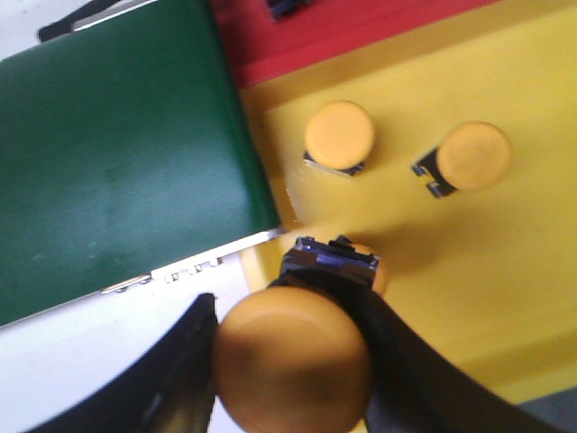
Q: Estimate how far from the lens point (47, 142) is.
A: about 26.6 cm
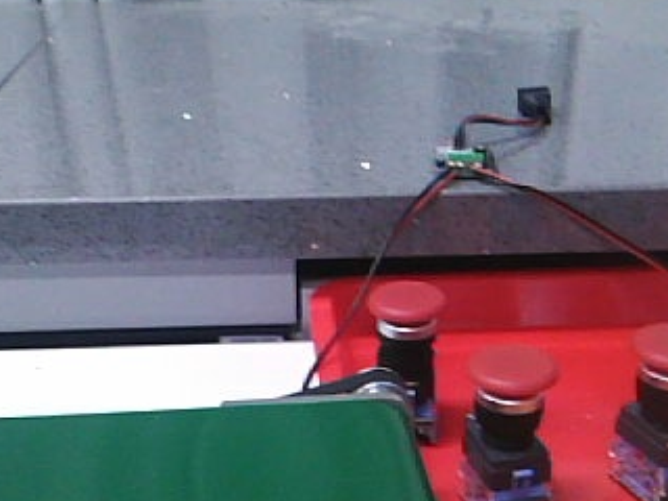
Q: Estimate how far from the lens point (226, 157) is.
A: about 63.3 cm
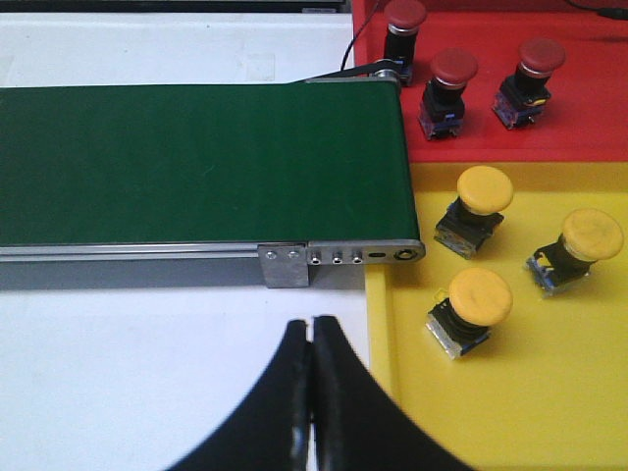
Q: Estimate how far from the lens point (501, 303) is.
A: about 29.4 cm
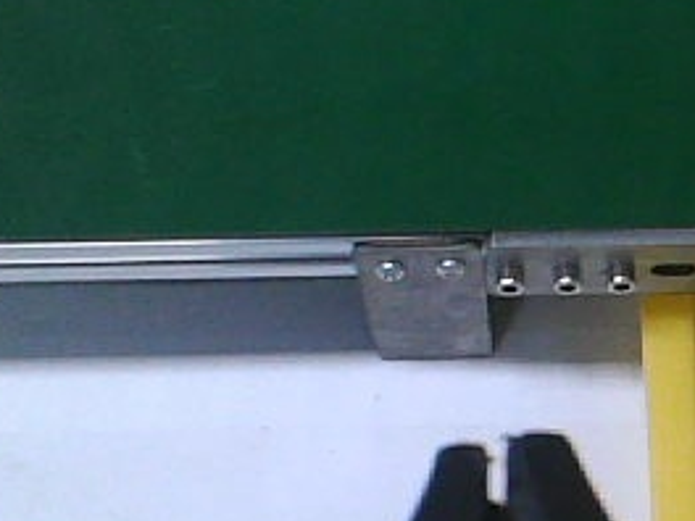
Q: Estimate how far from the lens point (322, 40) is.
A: about 35.8 cm
